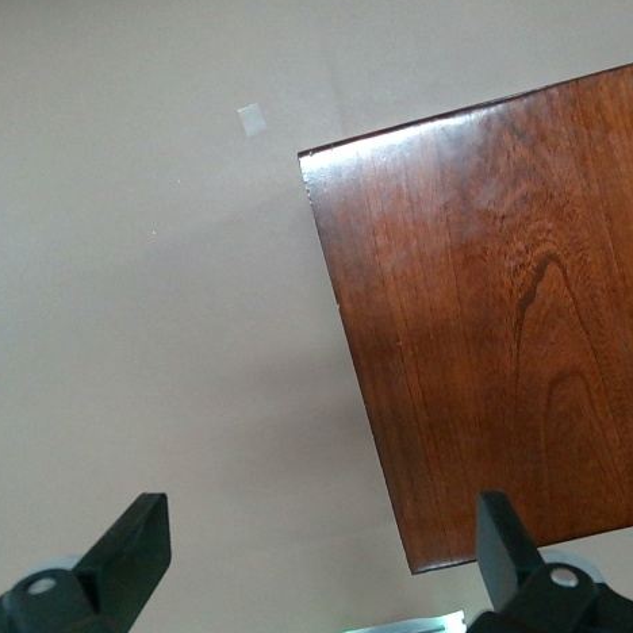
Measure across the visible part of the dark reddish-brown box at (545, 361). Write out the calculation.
Real size: about 34.2 cm
Edges: (478, 105), (591, 534)
Size in pixels = sqrt((591 - 478)^2 + (534 - 105)^2) = 444 px
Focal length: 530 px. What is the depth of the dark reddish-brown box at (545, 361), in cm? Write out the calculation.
Depth = focal length * real size / size in pixels = 530 * 34.2 / 444 = 40.8 cm
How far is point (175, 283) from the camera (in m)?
0.598
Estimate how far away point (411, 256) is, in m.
0.378
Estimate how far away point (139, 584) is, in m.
0.133
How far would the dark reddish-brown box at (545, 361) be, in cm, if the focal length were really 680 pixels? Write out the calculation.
Depth = focal length * real size / size in pixels = 680 * 34.2 / 444 = 52.4 cm
